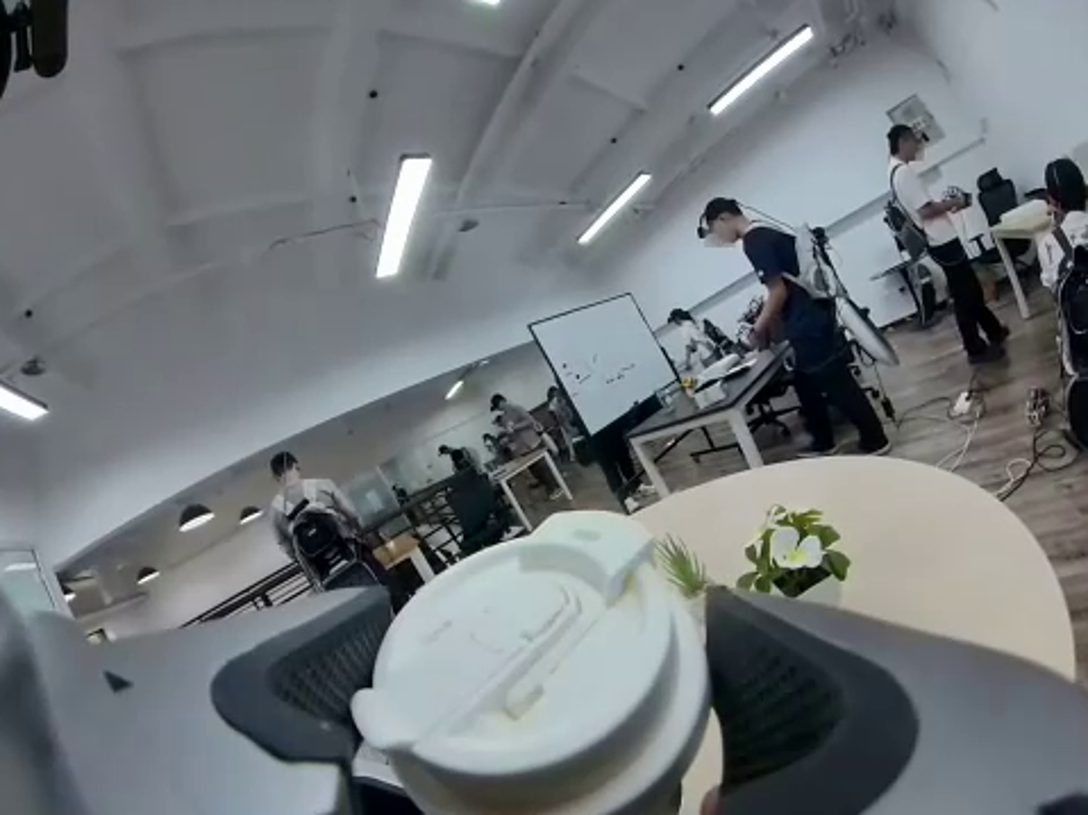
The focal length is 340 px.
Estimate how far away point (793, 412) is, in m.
2.701
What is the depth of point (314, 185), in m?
2.106
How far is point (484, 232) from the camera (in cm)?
367.6
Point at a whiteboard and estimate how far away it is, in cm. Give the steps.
Pixel: (603, 350)
Opposite edges: (579, 310), (633, 404)
Size in pixels = √((633 − 579)² + (404 − 310)²) = 108 px
Physical size ≈ 80.8 cm
Depth = focal length × physical size ÷ size in pixels = 340 × 80.8 ÷ 108 = 254.4 cm
